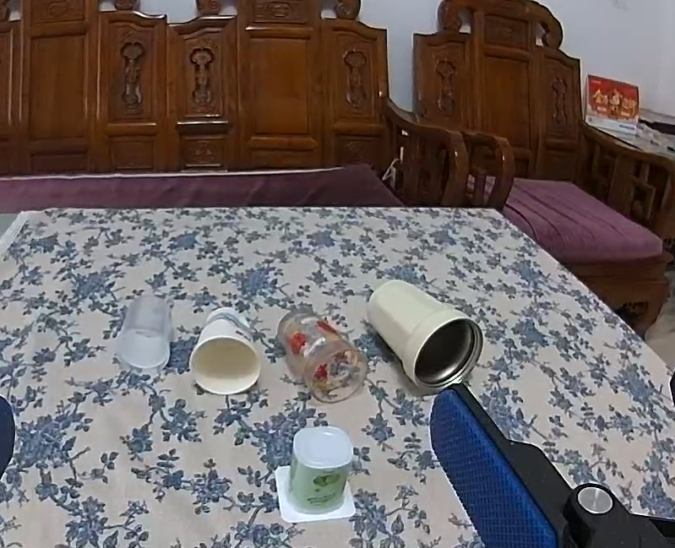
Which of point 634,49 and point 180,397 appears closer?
point 180,397

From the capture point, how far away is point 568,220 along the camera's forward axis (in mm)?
1357

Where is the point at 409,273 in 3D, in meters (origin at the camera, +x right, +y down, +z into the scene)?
(0.113, -0.001, 0.812)

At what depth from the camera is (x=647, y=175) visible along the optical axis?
146.4 cm

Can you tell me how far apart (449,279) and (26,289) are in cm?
63.4

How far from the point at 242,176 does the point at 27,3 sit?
916mm

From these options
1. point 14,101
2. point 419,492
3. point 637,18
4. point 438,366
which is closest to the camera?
point 419,492

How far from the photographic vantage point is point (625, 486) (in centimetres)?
44.4

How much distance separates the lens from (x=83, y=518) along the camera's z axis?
1.158 feet

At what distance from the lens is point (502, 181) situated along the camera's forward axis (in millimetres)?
1179

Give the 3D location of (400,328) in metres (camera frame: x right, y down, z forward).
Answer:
(0.070, 0.059, 0.561)

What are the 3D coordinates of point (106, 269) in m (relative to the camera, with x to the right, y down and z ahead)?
(-0.343, -0.004, 0.719)

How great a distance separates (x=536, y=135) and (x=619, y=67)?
1.829 ft

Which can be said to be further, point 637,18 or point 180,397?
point 637,18

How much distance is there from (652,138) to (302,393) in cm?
187.2

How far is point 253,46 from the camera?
1.50 m

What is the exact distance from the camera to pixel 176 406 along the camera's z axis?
490 millimetres

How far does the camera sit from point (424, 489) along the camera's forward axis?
17.25 inches

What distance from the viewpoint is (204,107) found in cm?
150.9

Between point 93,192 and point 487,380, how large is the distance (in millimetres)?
1153

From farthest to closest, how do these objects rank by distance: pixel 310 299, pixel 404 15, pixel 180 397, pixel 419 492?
pixel 404 15 > pixel 310 299 > pixel 180 397 > pixel 419 492

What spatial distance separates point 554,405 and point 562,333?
172 millimetres

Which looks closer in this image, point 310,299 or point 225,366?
point 225,366
